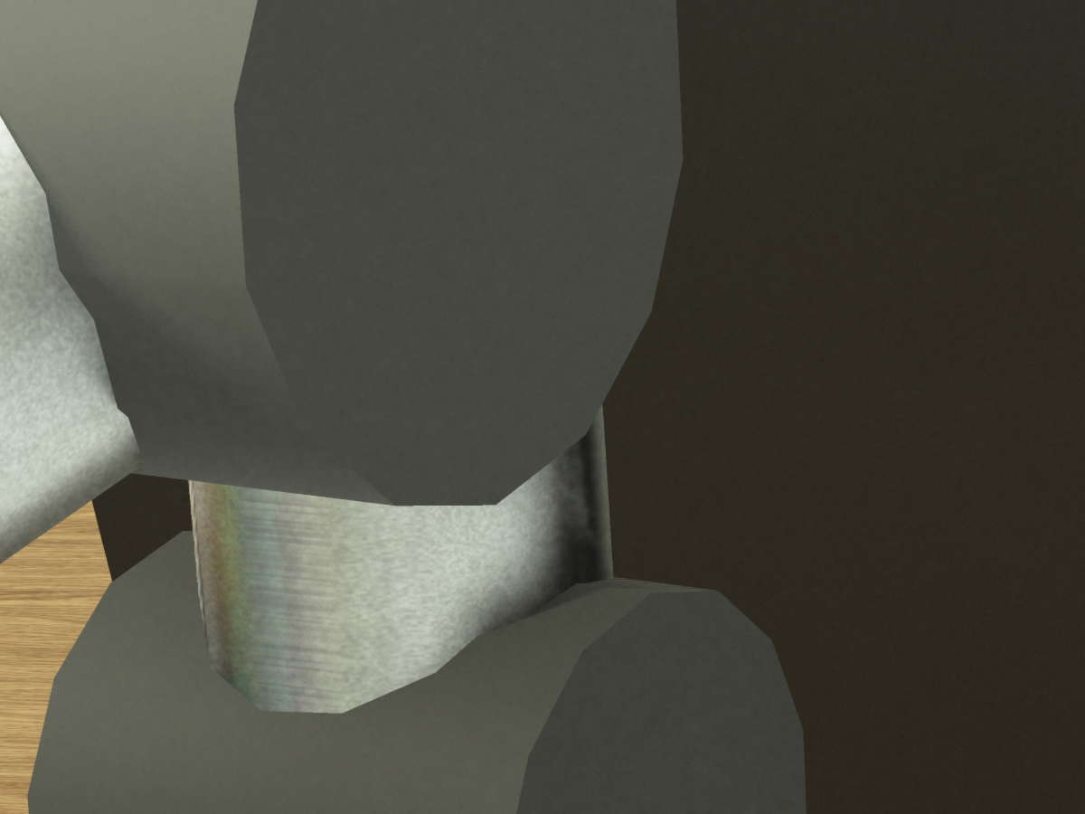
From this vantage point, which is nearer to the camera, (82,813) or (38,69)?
(38,69)

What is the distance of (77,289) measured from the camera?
0.57 metres

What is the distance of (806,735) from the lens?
4.656 ft

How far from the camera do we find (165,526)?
1.48 m

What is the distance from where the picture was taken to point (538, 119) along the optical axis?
0.61 m

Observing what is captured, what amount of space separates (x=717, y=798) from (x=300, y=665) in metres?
0.09

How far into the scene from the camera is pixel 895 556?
1373 mm

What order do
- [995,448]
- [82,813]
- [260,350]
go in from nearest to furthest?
[260,350], [82,813], [995,448]

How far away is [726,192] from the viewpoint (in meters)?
1.34

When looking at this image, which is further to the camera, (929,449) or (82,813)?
(929,449)

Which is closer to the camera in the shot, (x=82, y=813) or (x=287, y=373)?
(x=287, y=373)

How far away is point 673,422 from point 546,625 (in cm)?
58.8

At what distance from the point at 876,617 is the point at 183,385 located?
831 millimetres

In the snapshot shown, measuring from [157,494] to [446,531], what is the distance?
0.70 m

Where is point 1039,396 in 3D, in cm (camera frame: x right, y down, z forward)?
(16.0, -0.3, 132.6)

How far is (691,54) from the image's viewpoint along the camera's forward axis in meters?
1.32

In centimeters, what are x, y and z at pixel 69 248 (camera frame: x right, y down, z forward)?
(-6.5, -2.2, 57.1)

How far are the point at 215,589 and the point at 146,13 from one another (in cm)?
27.0

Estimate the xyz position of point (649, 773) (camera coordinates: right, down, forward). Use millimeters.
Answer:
(21, 72, 808)

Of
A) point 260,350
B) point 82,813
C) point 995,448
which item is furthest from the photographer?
point 995,448

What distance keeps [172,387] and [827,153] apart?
0.76 metres

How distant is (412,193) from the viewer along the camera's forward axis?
58.3 cm

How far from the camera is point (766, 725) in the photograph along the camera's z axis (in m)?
0.84
